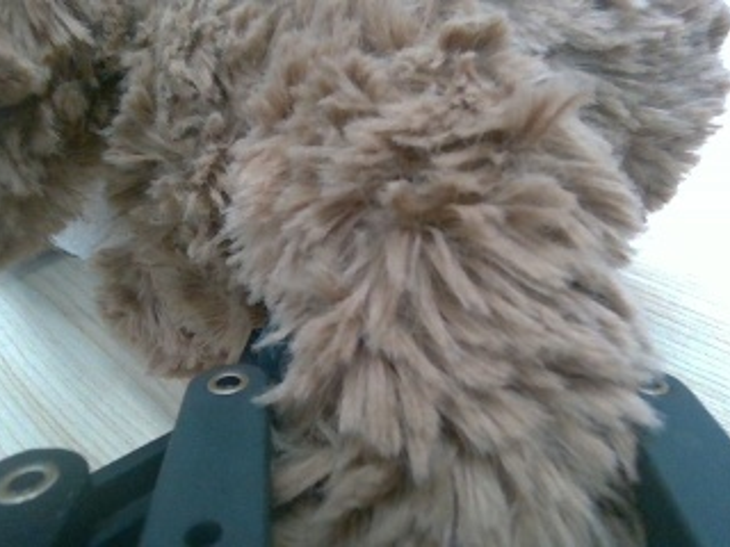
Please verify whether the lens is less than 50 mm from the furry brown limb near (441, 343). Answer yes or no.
no
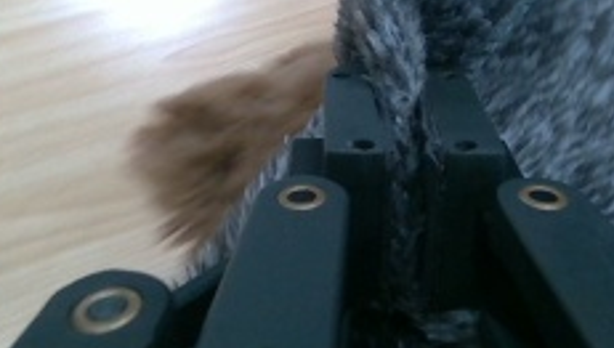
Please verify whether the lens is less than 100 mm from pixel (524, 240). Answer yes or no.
yes
